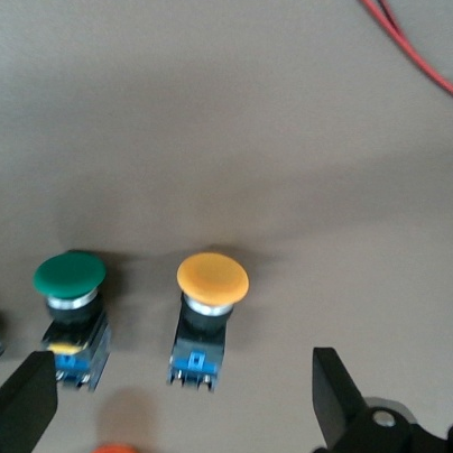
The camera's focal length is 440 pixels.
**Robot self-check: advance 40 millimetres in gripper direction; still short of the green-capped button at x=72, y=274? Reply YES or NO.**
YES

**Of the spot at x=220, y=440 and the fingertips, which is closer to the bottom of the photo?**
The spot at x=220, y=440 is nearer the bottom of the photo than the fingertips.

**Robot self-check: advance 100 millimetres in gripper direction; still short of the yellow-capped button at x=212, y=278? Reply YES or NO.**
NO

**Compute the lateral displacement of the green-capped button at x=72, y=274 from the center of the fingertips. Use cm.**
Approximately 6.9 centimetres left.

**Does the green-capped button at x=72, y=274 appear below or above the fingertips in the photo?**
In the photo, the green-capped button at x=72, y=274 is above the fingertips.

